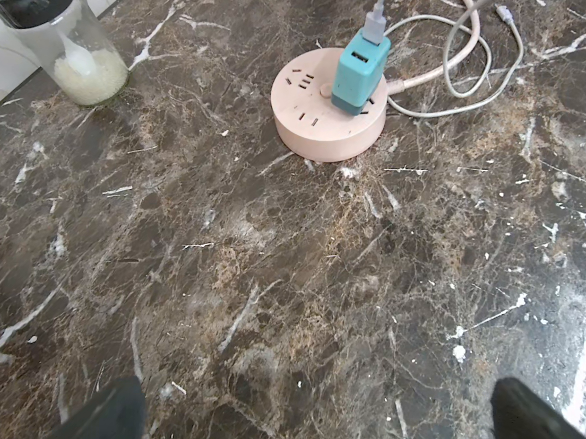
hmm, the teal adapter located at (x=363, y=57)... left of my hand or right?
right
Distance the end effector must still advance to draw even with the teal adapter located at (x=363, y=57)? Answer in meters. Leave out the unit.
0.201
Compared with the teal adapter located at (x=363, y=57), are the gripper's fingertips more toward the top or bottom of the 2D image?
bottom
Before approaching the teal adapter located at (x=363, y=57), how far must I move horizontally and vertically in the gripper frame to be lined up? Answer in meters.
right 0.034 / up 0.054
